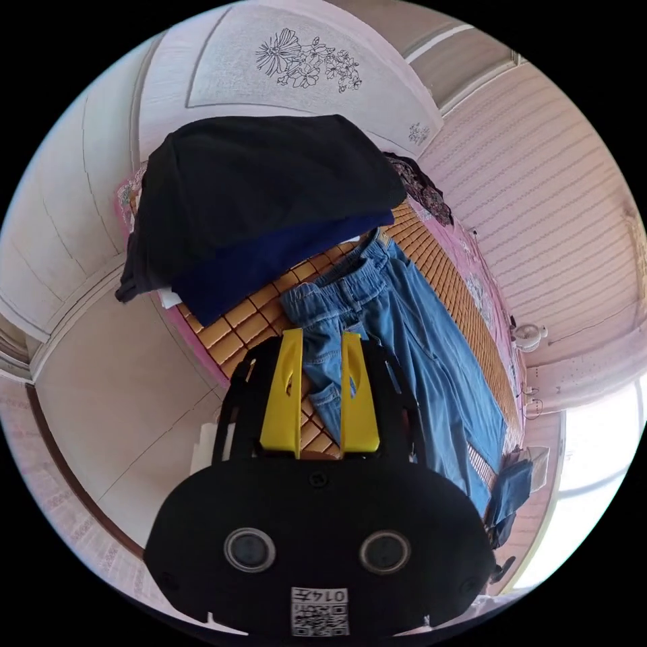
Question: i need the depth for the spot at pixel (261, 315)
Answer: 9.2 inches

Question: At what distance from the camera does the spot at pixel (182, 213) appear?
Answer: 4.0 inches

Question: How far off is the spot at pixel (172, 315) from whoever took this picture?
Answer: 7.5 inches

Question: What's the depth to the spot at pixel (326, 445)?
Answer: 8.6 inches

